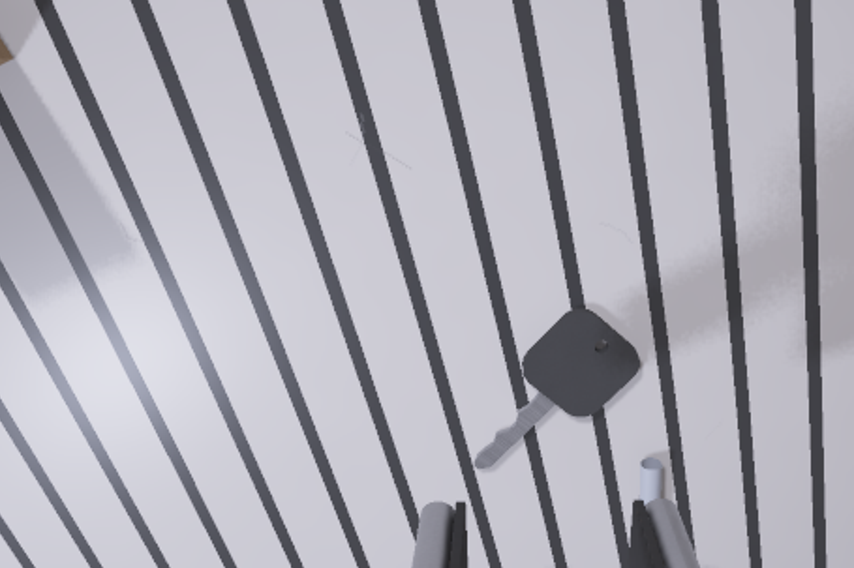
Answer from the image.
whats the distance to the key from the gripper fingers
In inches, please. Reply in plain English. Estimated at 2.1 inches.
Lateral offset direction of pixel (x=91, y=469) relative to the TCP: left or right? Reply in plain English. Pixel (x=91, y=469)? left.
